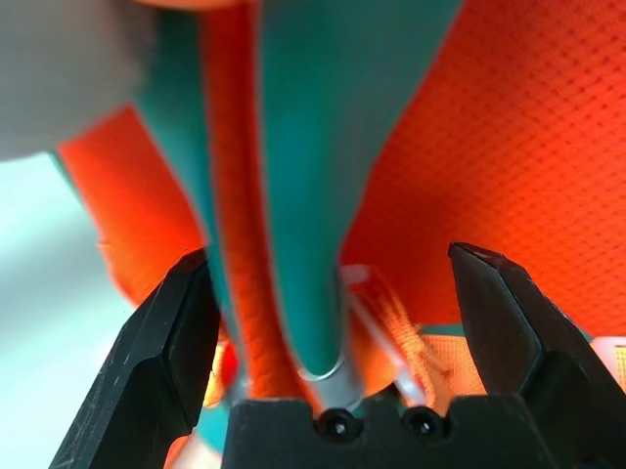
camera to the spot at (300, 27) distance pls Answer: 2.4 inches
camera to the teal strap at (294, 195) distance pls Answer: 3.0 inches
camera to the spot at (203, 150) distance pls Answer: 2.9 inches
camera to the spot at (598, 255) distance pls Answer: 4.4 inches
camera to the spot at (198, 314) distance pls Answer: 3.7 inches
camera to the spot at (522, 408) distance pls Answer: 2.3 inches
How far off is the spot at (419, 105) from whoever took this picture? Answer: 4.1 inches
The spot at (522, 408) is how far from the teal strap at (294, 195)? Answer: 2.1 inches
